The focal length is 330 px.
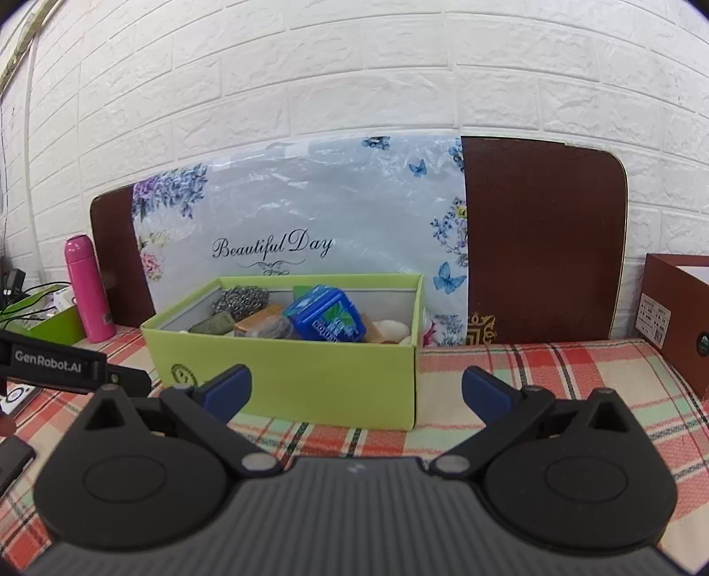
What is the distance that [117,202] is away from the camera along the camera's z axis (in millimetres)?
443

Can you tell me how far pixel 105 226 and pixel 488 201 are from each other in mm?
619

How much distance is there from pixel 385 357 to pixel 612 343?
0.316 m

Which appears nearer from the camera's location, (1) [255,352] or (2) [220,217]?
(1) [255,352]

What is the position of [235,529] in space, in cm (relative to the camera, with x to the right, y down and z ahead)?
(-1.8, 3.6, 3.8)

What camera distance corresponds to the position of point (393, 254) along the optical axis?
372 millimetres

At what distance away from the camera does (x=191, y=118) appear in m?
0.387

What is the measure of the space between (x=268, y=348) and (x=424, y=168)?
0.241 m

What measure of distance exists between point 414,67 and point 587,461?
394 mm

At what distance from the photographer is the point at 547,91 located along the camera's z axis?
0.939 feet

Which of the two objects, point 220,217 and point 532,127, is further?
point 220,217

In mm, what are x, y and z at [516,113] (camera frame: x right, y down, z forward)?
(184, -201, 307)

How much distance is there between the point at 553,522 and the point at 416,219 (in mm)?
339

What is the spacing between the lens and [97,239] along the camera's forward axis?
484 millimetres

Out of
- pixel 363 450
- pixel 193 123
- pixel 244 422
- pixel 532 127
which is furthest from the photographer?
pixel 193 123

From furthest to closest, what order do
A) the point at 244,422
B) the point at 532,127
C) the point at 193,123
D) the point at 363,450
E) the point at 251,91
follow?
1. the point at 193,123
2. the point at 251,91
3. the point at 532,127
4. the point at 244,422
5. the point at 363,450

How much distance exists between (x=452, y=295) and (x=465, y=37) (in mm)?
314

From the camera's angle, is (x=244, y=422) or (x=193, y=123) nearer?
(x=244, y=422)

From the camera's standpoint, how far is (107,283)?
51.0 cm

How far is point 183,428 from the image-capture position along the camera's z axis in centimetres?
6.9

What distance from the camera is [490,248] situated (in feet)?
1.136

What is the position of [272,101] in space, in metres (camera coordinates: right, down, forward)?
(-0.105, -0.237, 0.360)

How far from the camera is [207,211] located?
1.316ft
